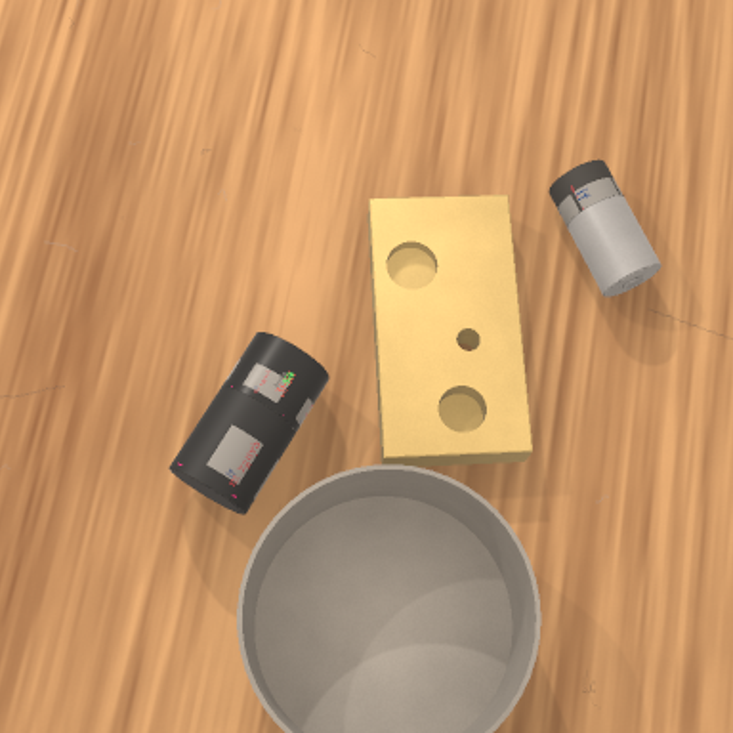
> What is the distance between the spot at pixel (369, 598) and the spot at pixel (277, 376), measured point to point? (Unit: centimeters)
9
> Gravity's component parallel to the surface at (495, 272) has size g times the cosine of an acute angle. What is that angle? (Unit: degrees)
90
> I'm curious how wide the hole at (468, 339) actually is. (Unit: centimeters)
1
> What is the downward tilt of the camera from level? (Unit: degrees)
73
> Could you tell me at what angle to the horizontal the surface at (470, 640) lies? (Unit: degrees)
0
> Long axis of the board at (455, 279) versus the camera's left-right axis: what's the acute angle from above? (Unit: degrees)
87
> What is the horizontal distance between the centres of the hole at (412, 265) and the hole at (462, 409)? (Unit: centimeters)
6
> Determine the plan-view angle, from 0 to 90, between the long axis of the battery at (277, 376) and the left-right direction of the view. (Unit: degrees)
60
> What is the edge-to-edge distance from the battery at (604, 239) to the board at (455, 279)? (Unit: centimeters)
2
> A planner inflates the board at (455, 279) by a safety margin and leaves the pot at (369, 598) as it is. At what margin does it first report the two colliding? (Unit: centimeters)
1
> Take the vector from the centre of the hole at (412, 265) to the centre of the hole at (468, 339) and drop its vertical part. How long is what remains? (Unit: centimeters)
4
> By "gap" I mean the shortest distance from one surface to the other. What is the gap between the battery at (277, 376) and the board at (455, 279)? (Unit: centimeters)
2
